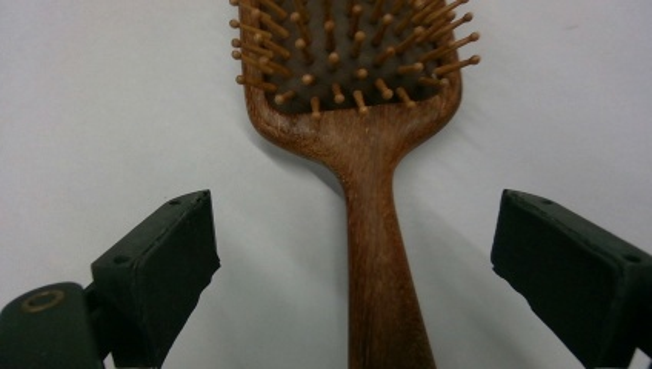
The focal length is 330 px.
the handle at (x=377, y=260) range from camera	11 centimetres
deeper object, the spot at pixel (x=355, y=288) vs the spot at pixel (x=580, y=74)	the spot at pixel (x=580, y=74)
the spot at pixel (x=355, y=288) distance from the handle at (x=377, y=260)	1 centimetre
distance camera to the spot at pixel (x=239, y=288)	13 centimetres
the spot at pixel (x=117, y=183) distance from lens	14 centimetres
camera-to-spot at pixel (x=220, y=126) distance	14 centimetres
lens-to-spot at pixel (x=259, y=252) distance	13 centimetres
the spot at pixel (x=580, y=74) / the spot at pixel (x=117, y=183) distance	20 centimetres
